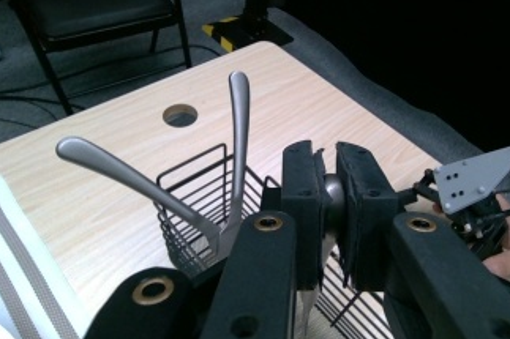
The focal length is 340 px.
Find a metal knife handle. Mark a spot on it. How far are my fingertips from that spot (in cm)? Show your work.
Where the fingertips would meet: pixel (326, 177), depth ≈ 11.4 cm
Metal knife handle: pixel (76, 150), depth ≈ 22.5 cm
Ahead = object depth − fingertip depth = 22.5 − 11.4 = 11.1 cm
Right of the fingertips ≈ -15.5 cm
Down from the fingertips ≈ -1.0 cm
Straight-line distance = √(ahead² + right² + down²) = √(11.1² + (-15.5)² + (-1.0)²) = 19.1 cm
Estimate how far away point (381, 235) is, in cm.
8.0
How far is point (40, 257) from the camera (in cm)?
34.6
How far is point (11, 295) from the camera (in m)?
0.321
